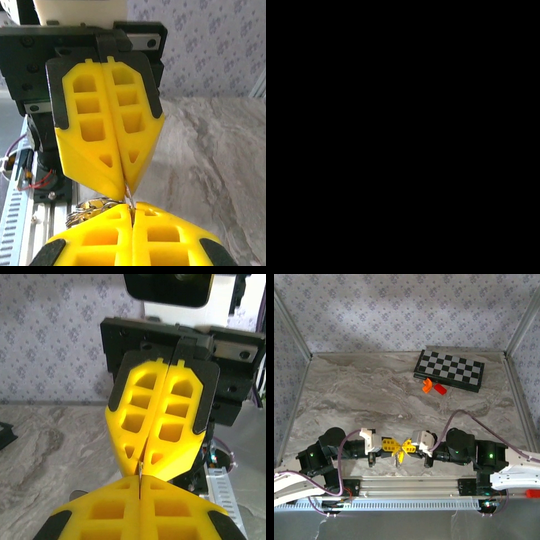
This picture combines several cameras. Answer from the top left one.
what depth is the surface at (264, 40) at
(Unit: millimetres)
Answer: Approximately 742 millimetres.
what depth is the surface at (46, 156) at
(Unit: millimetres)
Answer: Approximately 408 millimetres.
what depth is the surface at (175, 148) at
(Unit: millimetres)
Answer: Approximately 557 millimetres.
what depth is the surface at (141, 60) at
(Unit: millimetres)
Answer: Approximately 114 millimetres.
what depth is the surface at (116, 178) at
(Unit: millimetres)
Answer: Approximately 88 millimetres.
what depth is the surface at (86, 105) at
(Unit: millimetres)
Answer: Approximately 99 millimetres.
